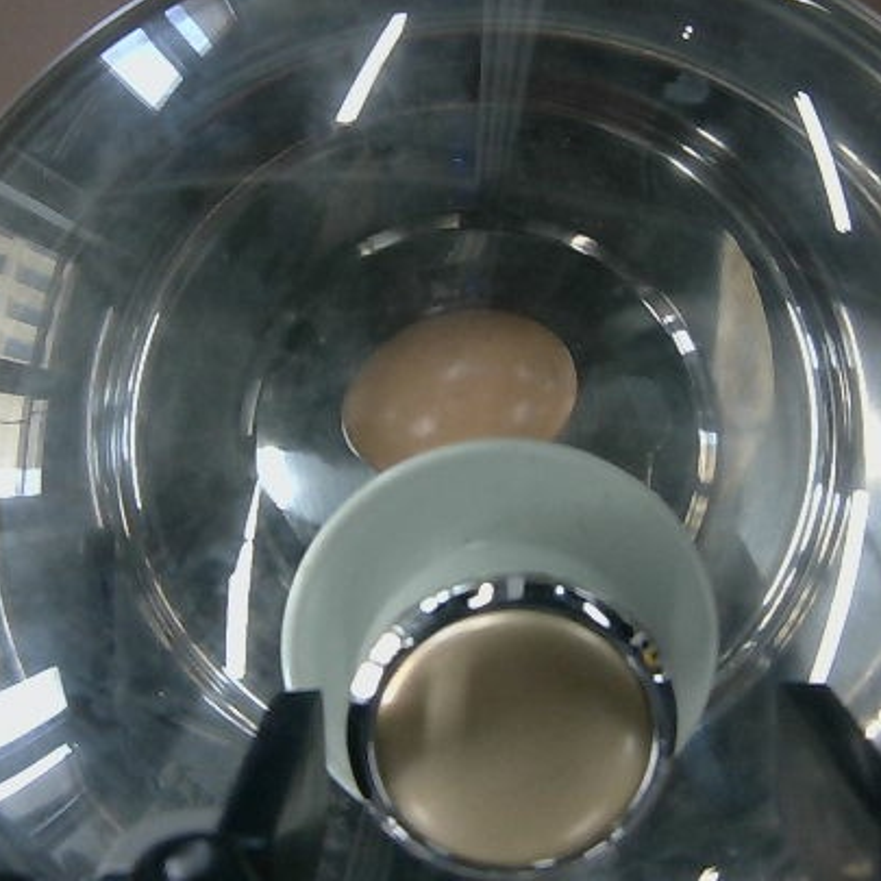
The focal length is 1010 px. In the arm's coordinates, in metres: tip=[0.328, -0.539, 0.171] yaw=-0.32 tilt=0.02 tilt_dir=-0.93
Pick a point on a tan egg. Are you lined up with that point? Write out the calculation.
Tan egg: pixel (477, 370)
Going straight down, the gripper lands at: (546, 729)
Gap right in the picture ≈ -0.008 m
Gap up in the picture ≈ 0.046 m
Picture right, in the arm's axes = (cos(yaw), sin(yaw)) = (cos(-0.32), sin(-0.32)) = (0.949, -0.315)
Picture up, in the arm's axes = (-sin(yaw), cos(yaw)) = (0.315, 0.949)
Move = gap right · picture right + gap up · picture up = -0.008 · (0.949, -0.315) + 0.046 · (0.315, 0.949) = (0.007, 0.046) m
New position = tip + move = (0.328, -0.539) + (0.007, 0.046) = (0.335, -0.493) m
Length of the move = √(0.007² + 0.046²) = 0.047 m
Lined up (within 0.02 m)? 0.047 ≥ 0.02, so no
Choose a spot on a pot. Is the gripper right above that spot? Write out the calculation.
Pot: pixel (125, 207)
Going straight down, the gripper lands at: (546, 729)
Gap right in the picture ≈ -0.082 m
Gap up in the picture ≈ 0.086 m
Picture right, in the arm's axes = (cos(yaw), sin(yaw)) = (cos(-0.32), sin(-0.32)) = (0.949, -0.315)
Picture up, in the arm's axes = (-sin(yaw), cos(yaw)) = (0.315, 0.949)
Move = gap right · picture right + gap up · picture up = -0.082 · (0.949, -0.315) + 0.086 · (0.315, 0.949) = (-0.051, 0.107) m
New position = tip + move = (0.328, -0.539) + (-0.051, 0.107) = (0.277, -0.432) m
Length of the move = √((-0.051)² + 0.107²) = 0.119 m
Lined up (within 0.02 m)? 0.119 ≥ 0.02, so no
